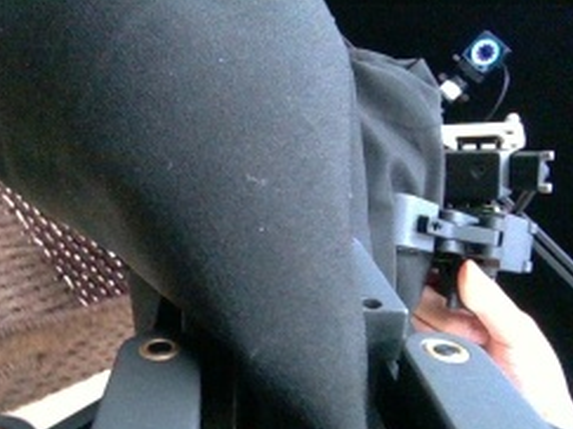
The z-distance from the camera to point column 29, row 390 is 0.31 m.
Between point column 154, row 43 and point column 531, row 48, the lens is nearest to point column 154, row 43.
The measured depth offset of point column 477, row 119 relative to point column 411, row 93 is 1.00 m.
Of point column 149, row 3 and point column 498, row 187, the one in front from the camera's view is point column 149, row 3.
